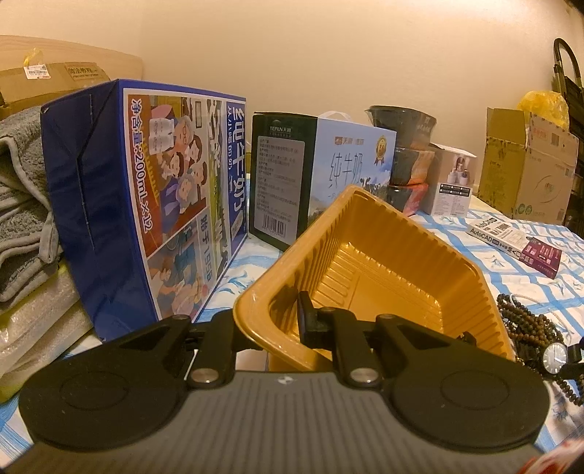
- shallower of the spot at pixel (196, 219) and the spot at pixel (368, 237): the spot at pixel (196, 219)
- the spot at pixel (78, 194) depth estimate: 5.7 inches
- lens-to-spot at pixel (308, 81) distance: 41.8 inches
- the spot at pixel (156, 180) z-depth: 6.7 inches
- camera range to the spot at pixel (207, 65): 41.0 inches
